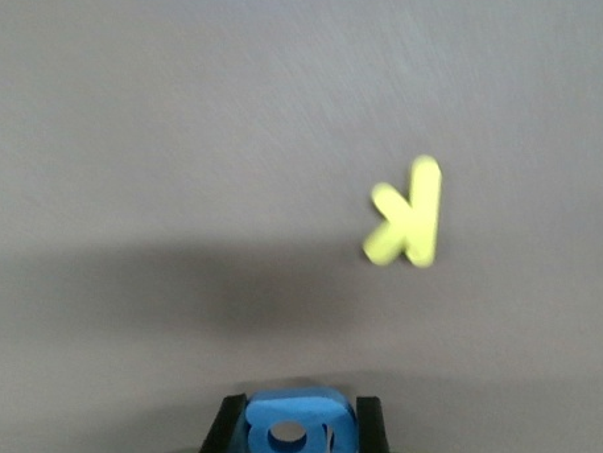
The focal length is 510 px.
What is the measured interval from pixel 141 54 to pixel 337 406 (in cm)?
12.2

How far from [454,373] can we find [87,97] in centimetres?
14.9

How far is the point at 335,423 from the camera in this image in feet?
0.488

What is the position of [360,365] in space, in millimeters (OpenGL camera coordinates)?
(20, -47, -170)

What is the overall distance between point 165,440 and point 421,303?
0.323ft

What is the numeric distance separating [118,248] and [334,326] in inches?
2.94

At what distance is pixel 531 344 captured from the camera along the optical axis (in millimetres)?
167

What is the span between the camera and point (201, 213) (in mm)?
167

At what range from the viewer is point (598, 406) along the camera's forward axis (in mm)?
169

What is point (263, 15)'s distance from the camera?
160 mm

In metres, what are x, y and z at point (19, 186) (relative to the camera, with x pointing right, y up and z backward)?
(-0.089, 0.012, -0.168)

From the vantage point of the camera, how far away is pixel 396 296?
0.550 feet

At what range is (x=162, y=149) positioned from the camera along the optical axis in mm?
165

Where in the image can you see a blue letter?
[292, 429]

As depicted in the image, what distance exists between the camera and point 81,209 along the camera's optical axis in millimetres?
168
